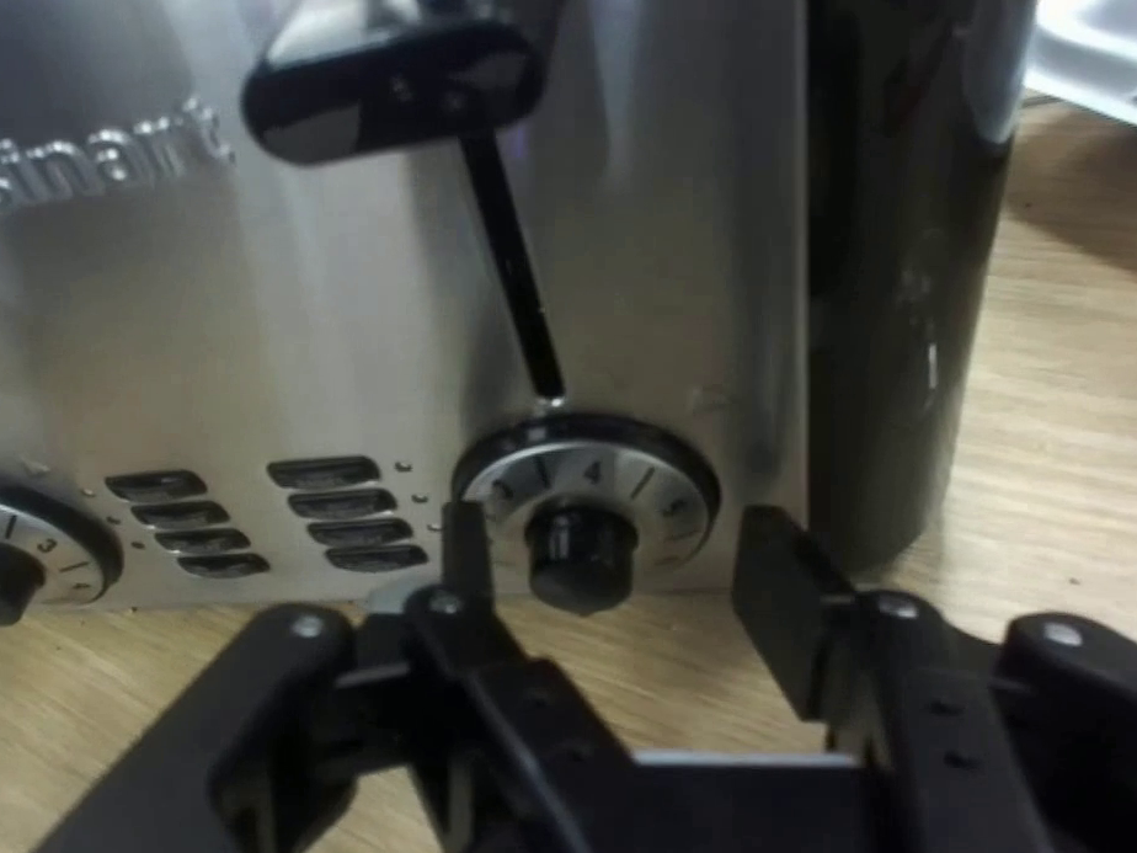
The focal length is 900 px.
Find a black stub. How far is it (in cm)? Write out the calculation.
Location: (583, 568)
Endpoints: (582, 504), (582, 614)
Span in the image = 614 - 504 = 110 px
True span ≈ 2.1 cm
Distance from the camera = focal length × true span / span in the image = 900 × 2.1 / 110 = 17.2 cm
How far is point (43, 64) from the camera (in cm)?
11.8
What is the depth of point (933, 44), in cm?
10.8
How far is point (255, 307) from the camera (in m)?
0.144
